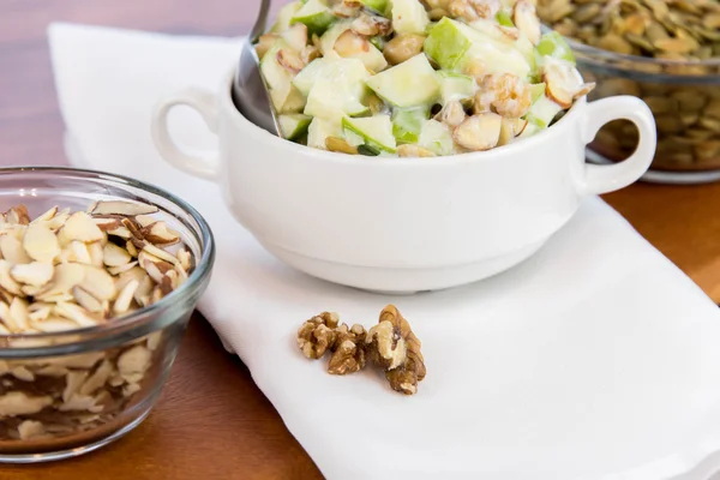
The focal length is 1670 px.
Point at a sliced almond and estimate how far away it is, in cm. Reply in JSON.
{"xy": [123, 208], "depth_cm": 50.6}
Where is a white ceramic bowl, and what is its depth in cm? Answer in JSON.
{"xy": [405, 195], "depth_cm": 49.1}
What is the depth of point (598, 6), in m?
0.600
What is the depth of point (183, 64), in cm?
68.2
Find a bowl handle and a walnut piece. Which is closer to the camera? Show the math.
Bowl handle: pixel (635, 161), depth ≈ 53.9 cm
Walnut piece: pixel (396, 351), depth ≈ 48.0 cm
Compare the depths: 48.0 < 53.9
Answer: walnut piece
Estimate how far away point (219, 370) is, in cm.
50.7
